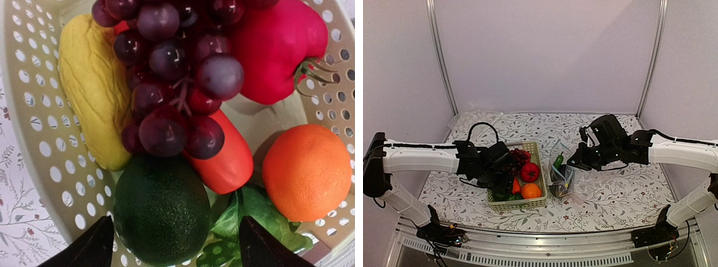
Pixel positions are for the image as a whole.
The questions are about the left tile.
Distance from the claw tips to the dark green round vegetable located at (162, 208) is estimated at 13 mm.
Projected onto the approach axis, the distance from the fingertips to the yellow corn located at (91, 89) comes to 44 mm.
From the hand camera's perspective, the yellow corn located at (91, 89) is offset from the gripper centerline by 64 mm up.
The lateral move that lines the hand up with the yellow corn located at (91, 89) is 52 mm left.
